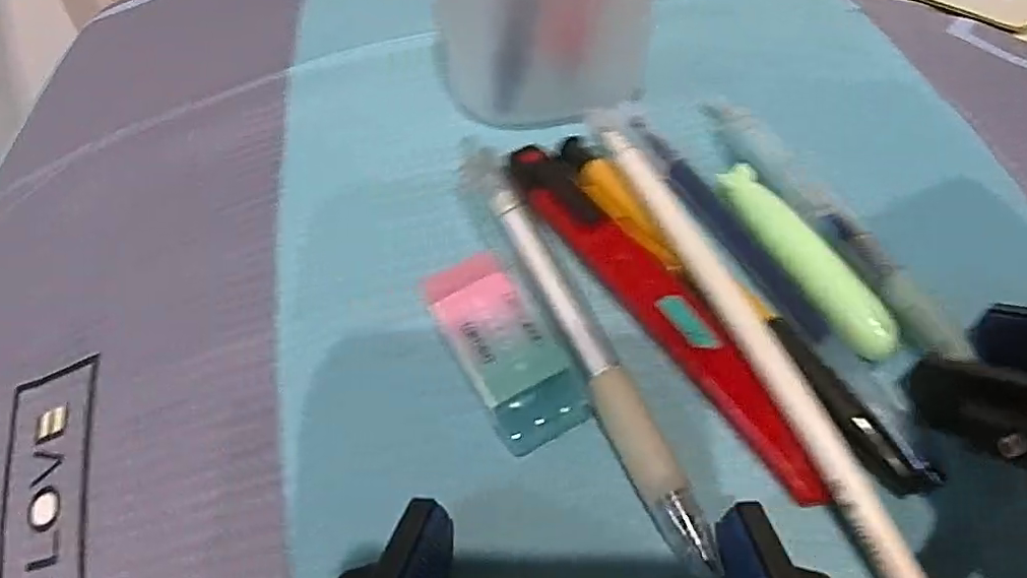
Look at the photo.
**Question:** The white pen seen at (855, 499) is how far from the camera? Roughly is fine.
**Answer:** Approximately 12 centimeters.

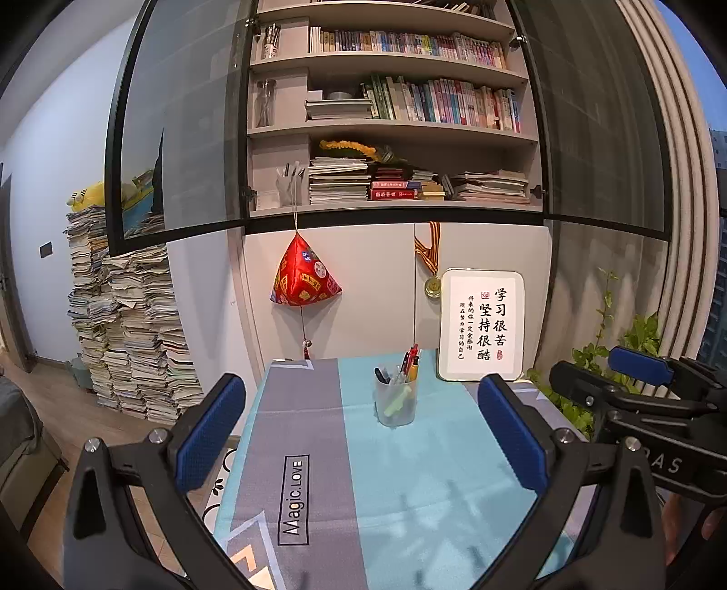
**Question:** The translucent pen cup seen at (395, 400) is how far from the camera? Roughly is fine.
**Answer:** Approximately 43 centimeters.

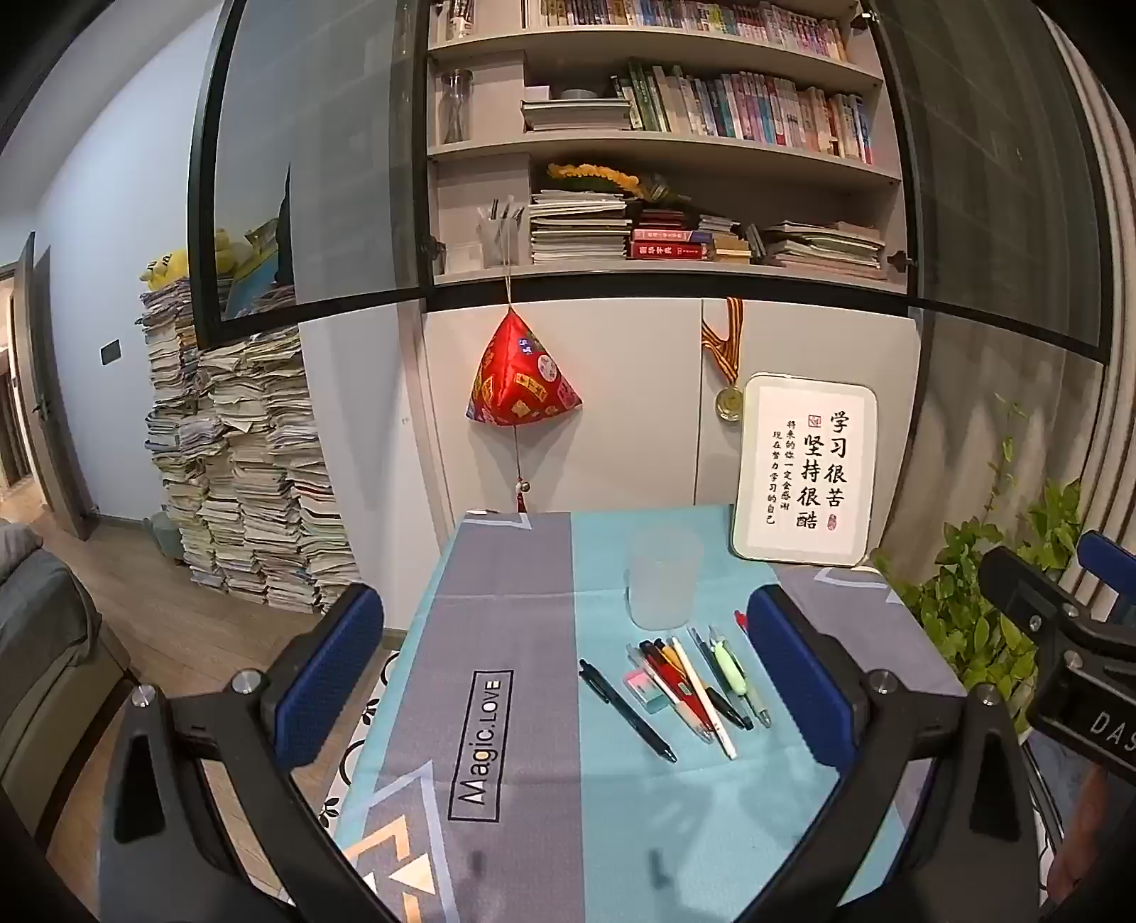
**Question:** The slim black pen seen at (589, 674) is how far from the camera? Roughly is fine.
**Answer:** Approximately 38 centimeters.

